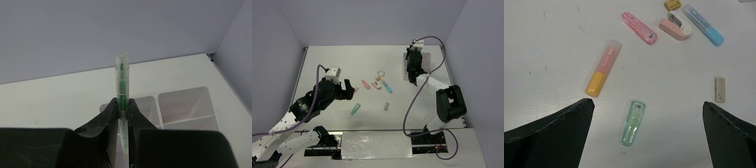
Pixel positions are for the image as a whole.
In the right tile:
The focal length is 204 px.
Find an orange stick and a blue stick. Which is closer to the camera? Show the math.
Orange stick: pixel (603, 68), depth: about 38.1 cm
Blue stick: pixel (702, 24), depth: about 44.9 cm
Compare the depths: 38.1 < 44.9
Answer: orange stick
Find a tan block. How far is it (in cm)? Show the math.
Location: (720, 89)
Edge pixels: (720, 77), (720, 102)
Size in pixels = 102 - 77 = 25 px
Real size: about 5.4 cm
Distance from the camera = focal length * real size / size in pixels = 204 * 5.4 / 25 = 44.1 cm
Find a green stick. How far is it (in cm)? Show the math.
Location: (632, 122)
Edge pixels: (626, 145), (639, 101)
Size in pixels = sqrt((639 - 626)^2 + (145 - 101)^2) = 46 px
Real size: about 8.4 cm
Distance from the camera = focal length * real size / size in pixels = 204 * 8.4 / 46 = 37.3 cm
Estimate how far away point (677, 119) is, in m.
0.41
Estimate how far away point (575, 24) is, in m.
0.40
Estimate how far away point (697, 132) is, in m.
0.41
